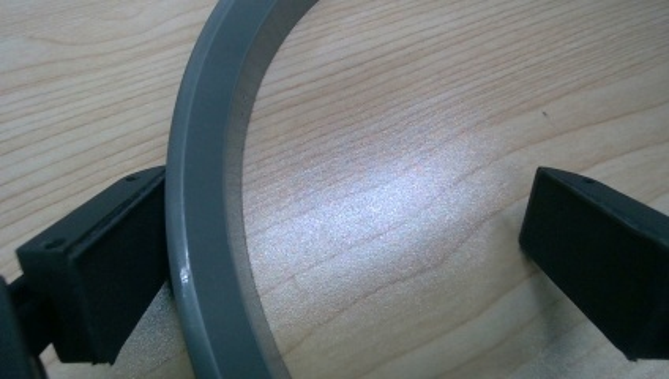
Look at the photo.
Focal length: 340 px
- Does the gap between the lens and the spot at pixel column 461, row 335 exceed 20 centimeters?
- no
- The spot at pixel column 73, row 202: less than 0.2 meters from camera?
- yes
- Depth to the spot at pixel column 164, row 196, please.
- I'd estimate 7.4 centimeters.
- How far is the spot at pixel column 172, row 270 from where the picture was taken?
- 6.8 centimeters or so.
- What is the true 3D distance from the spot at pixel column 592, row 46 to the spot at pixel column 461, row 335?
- Approximately 11.7 centimeters.
